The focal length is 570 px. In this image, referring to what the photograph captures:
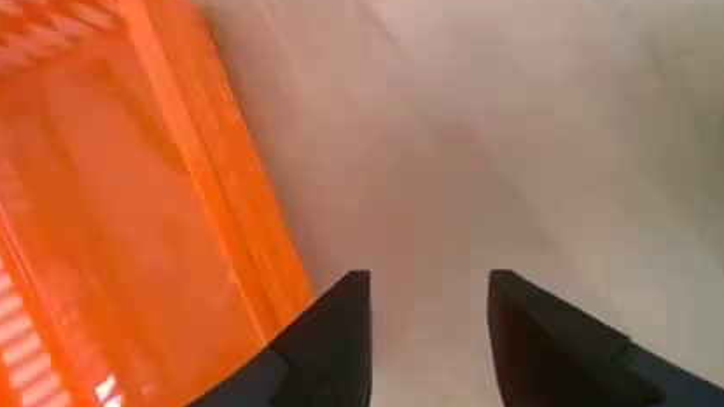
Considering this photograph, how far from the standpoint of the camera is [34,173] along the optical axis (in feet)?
0.579

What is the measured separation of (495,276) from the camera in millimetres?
105

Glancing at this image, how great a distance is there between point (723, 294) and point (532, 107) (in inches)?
2.99

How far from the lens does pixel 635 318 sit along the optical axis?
0.159 metres

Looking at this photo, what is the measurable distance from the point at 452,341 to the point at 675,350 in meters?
0.065

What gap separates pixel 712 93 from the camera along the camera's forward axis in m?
0.142

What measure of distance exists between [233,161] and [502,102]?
7.3cm

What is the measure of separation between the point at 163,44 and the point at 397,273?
0.294 ft

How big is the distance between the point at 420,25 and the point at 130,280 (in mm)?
117

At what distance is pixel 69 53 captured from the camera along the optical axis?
0.544 ft

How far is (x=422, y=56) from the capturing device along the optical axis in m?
0.153

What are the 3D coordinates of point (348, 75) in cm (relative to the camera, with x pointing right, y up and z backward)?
(-0.3, 3.5, -15.7)

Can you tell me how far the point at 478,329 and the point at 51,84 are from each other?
14.6 centimetres

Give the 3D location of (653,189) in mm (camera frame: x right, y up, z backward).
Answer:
(80, 4, -150)

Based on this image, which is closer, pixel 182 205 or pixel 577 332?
pixel 577 332

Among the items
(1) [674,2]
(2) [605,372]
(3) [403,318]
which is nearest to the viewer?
(2) [605,372]

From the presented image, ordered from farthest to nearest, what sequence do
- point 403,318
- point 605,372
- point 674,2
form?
1. point 403,318
2. point 674,2
3. point 605,372

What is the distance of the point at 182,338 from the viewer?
0.594 feet

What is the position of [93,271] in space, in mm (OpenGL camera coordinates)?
(-84, -21, -181)

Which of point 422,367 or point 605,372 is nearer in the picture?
point 605,372

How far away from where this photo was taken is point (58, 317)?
186 mm

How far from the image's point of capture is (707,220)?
0.491 ft

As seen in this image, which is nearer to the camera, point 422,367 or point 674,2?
point 674,2
